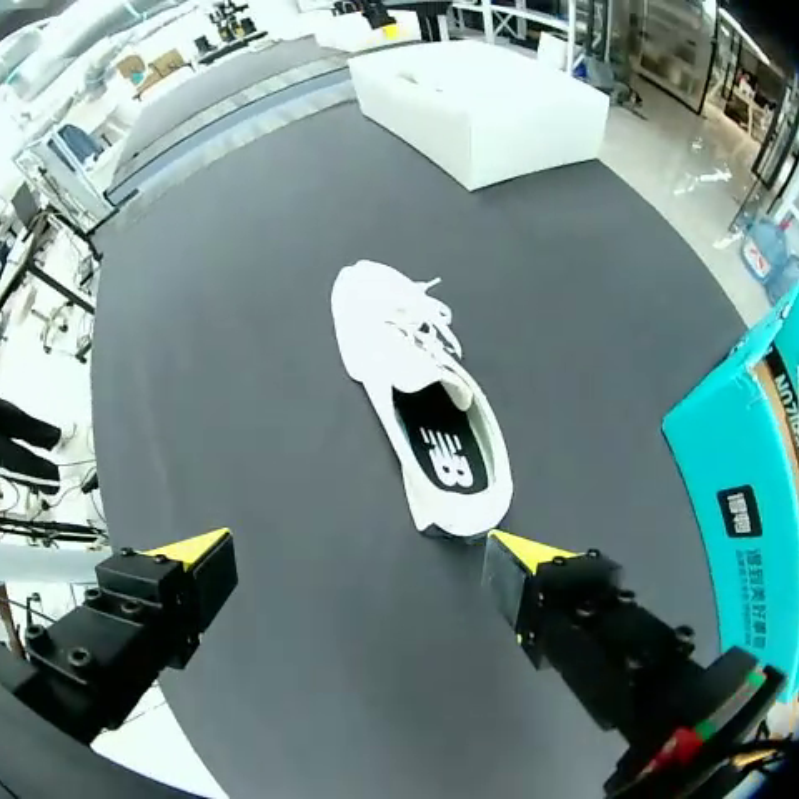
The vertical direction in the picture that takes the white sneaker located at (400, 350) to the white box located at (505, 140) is up.
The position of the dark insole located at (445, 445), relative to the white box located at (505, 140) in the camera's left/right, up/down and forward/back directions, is 12 cm left, 39 cm down and 5 cm back.
